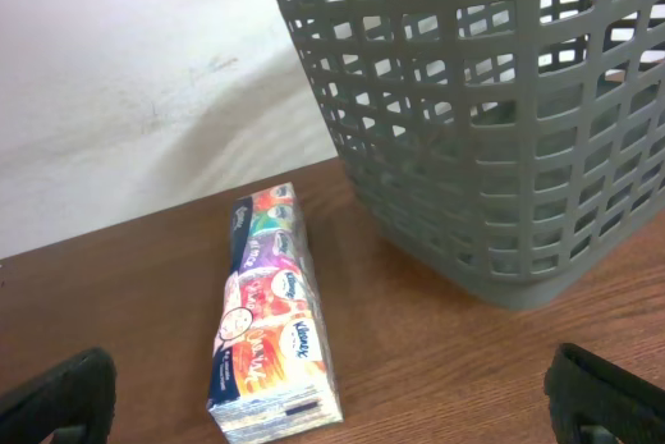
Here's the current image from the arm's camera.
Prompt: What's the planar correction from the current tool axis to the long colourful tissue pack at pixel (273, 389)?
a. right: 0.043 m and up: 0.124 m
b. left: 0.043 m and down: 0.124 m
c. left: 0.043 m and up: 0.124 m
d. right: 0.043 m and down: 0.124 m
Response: b

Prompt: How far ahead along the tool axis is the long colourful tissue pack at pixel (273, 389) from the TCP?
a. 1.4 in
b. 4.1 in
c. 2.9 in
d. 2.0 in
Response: b

